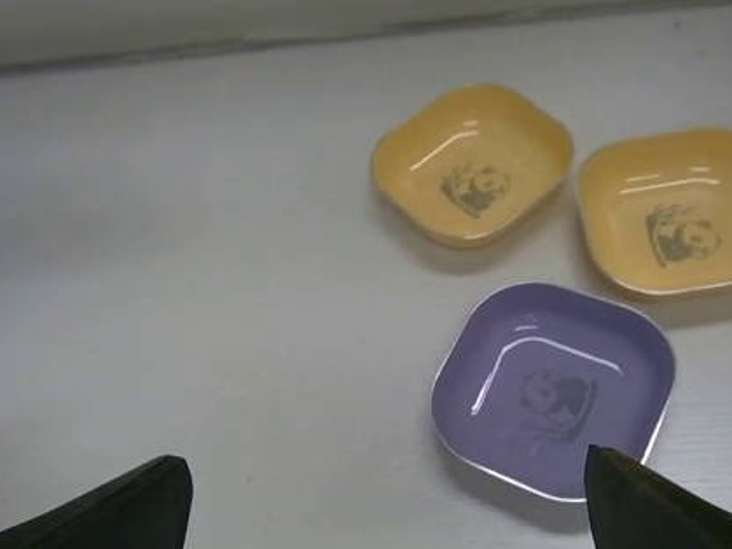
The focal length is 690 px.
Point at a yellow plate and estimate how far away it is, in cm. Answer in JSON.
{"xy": [470, 163], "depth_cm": 58.1}
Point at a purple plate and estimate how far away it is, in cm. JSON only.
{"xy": [552, 373], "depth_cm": 48.2}
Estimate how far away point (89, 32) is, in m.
0.75
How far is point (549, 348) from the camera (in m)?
0.49
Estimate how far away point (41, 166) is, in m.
0.68
